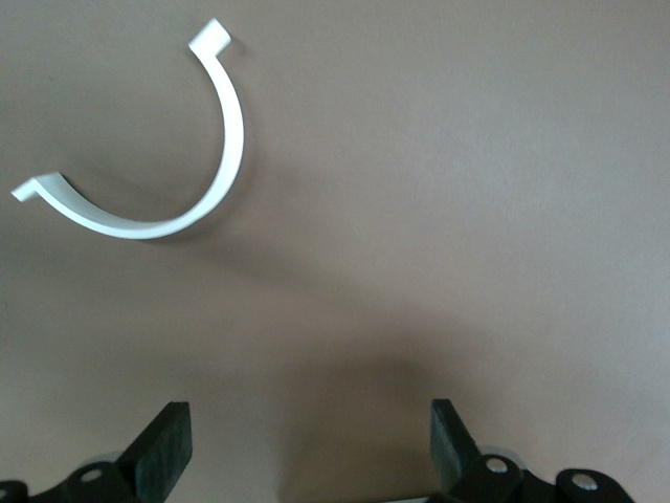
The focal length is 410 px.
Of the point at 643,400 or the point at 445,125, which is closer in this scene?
the point at 445,125

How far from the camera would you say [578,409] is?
371mm

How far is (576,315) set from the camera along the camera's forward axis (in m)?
0.346

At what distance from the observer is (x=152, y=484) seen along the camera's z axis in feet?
0.395

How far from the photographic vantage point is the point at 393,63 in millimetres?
290

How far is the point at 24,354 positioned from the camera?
13.71 inches

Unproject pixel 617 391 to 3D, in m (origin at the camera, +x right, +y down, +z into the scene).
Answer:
(0.254, 0.123, 0.367)

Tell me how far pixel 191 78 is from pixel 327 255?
0.165 metres

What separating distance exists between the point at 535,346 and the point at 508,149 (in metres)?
0.172

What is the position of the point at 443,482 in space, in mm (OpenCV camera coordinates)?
(34, 73, 130)

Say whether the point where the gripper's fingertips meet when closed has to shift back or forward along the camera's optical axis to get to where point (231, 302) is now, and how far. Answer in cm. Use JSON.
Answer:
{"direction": "forward", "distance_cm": 17.4}

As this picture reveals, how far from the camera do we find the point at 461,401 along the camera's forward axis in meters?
0.368

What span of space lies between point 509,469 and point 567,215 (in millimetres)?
275

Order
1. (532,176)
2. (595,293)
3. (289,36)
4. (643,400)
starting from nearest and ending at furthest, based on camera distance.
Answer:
(289,36), (532,176), (595,293), (643,400)

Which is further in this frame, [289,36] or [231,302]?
[231,302]

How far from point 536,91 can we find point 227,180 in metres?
0.236

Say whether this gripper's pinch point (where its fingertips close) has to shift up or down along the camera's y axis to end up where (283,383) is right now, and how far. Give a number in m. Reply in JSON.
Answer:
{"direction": "down", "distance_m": 0.050}

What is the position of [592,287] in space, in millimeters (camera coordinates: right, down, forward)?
(214, 27, 339)

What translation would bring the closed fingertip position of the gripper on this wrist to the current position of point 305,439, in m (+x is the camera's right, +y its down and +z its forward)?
(-0.021, 0.109, 0.213)

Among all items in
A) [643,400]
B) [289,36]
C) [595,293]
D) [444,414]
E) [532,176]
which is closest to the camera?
[444,414]

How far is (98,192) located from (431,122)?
260mm

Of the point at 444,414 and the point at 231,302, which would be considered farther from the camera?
the point at 231,302

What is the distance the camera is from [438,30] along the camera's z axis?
28.5 cm

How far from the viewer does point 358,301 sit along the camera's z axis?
1.113ft

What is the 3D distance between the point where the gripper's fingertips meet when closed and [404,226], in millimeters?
191

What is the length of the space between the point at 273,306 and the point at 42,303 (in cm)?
19.3

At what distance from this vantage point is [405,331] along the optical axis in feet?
1.141
